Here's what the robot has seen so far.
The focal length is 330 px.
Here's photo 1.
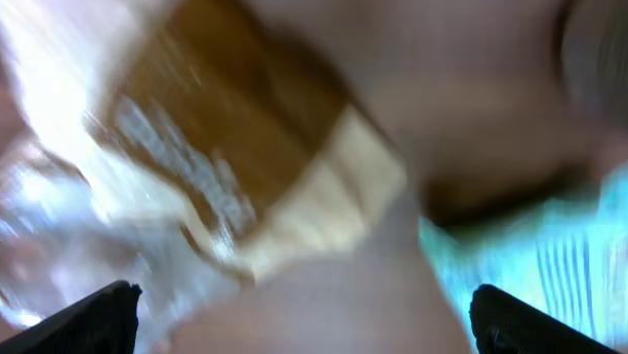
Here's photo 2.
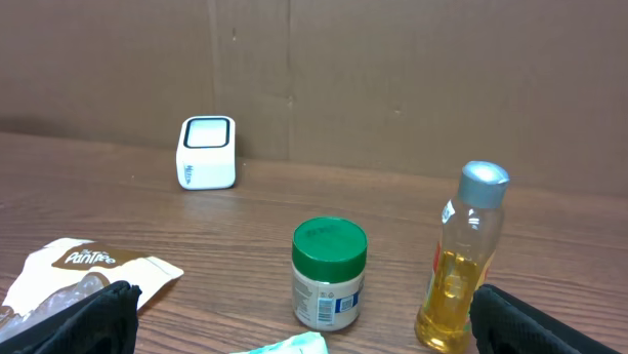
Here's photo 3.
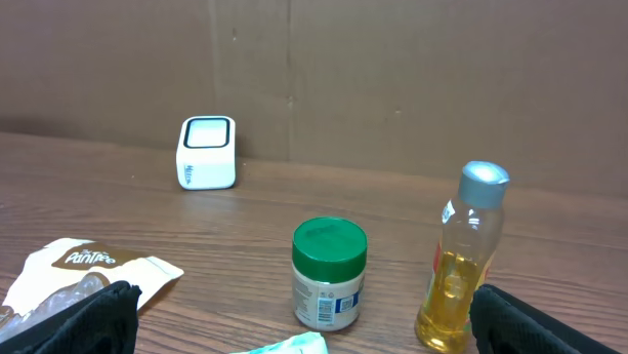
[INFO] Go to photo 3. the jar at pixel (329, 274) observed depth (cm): 26.7
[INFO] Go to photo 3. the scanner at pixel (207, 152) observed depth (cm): 52.1
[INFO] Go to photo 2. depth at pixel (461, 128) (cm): 56.8
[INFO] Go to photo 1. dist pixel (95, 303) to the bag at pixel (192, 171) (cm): 8.5
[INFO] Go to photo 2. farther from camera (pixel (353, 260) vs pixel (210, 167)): pixel (210, 167)
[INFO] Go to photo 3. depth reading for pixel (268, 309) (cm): 32.2
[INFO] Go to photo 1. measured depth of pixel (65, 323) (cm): 6.8
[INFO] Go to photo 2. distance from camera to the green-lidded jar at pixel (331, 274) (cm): 26.7
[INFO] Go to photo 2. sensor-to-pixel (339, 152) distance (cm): 63.1
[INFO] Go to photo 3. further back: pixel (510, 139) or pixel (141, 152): pixel (141, 152)
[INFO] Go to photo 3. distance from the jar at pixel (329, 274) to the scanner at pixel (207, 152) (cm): 33.2
